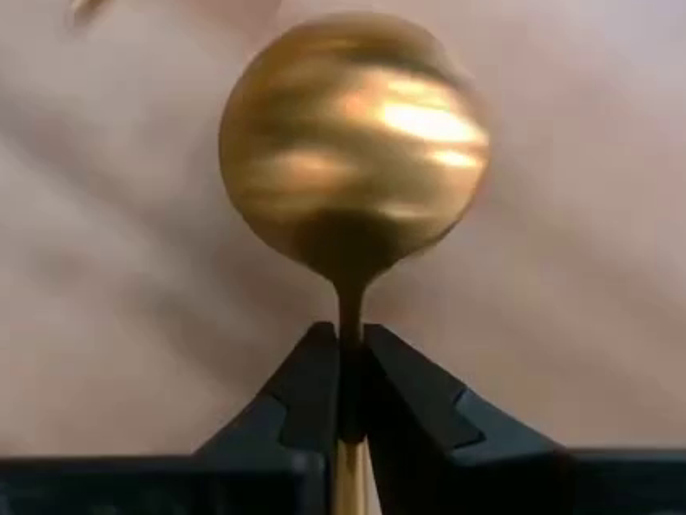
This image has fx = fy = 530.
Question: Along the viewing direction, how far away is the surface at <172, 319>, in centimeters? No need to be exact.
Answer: 12

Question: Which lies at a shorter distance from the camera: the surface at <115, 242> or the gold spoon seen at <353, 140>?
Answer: gold spoon seen at <353, 140>

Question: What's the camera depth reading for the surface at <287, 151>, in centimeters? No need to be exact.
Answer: 9

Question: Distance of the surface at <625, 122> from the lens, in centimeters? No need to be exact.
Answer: 13

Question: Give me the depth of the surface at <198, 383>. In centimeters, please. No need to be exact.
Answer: 12

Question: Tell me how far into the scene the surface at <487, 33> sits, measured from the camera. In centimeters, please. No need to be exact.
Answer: 12

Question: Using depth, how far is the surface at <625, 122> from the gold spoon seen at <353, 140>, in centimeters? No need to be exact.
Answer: 7

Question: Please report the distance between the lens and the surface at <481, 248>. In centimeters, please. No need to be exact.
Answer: 12

